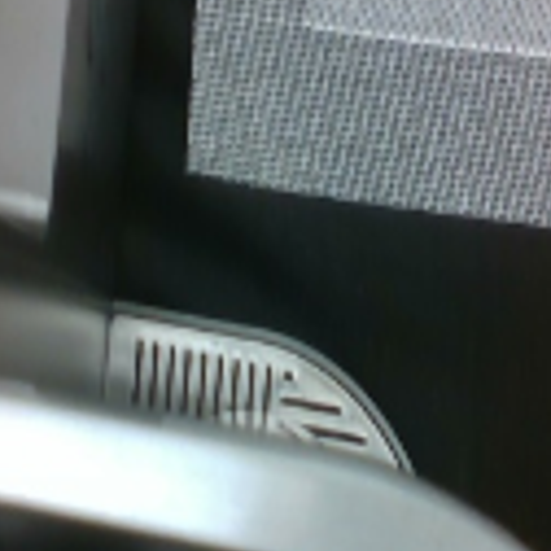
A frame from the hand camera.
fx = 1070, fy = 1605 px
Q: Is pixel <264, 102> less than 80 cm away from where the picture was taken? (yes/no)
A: yes
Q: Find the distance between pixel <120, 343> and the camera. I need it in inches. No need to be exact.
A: 15 in
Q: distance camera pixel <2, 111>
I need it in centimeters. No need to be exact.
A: 26 cm
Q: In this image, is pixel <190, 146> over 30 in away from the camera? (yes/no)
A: no
